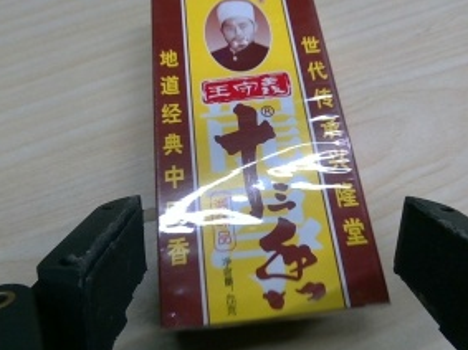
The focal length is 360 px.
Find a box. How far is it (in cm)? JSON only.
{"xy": [270, 256], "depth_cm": 9.6}
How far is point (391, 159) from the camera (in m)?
0.13
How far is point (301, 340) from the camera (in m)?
0.11
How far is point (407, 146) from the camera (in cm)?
13.2
